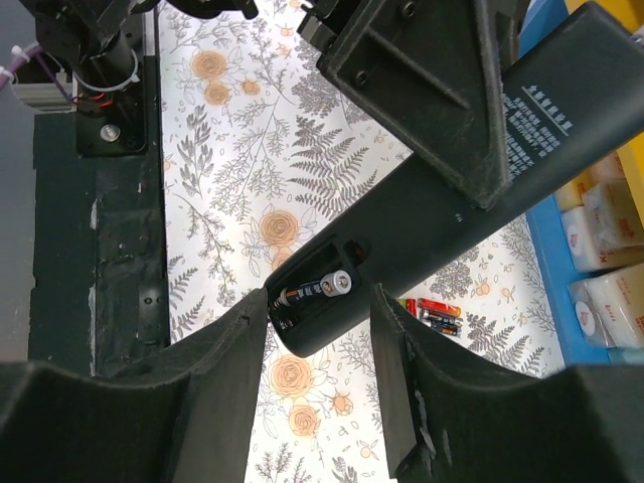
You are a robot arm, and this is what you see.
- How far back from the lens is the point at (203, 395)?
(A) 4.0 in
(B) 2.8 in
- (B)
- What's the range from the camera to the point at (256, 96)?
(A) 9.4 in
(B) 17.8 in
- (B)
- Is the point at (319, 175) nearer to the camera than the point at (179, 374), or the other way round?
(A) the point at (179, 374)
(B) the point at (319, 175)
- (A)
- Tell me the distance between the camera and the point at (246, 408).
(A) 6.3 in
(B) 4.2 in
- (B)
